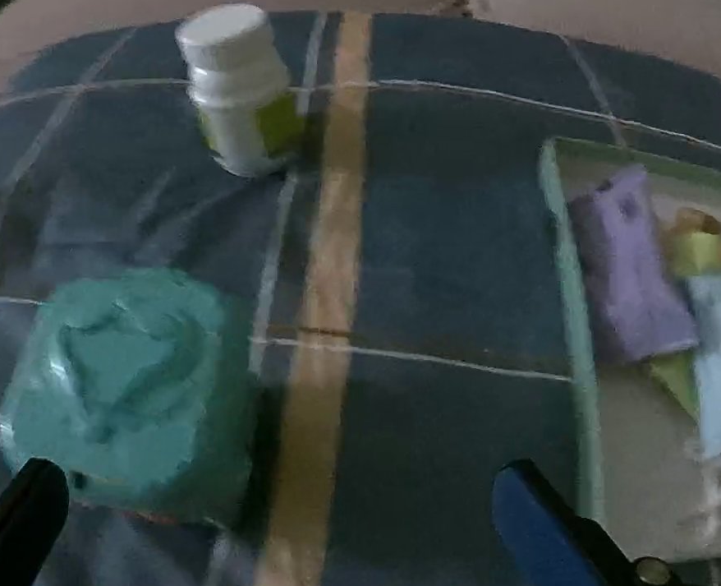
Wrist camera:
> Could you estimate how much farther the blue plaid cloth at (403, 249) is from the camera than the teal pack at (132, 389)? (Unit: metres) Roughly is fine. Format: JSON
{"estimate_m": 0.13}
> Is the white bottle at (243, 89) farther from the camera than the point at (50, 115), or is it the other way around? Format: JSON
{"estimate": "point at (50, 115)"}
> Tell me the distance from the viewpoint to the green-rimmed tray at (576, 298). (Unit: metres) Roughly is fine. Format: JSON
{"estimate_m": 0.23}
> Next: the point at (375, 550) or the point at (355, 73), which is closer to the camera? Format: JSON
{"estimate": "point at (375, 550)"}
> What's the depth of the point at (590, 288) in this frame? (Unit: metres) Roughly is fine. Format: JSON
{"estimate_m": 0.24}
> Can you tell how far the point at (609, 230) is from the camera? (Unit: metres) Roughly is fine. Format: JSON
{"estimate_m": 0.25}
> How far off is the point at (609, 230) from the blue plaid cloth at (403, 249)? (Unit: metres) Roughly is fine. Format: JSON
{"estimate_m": 0.12}
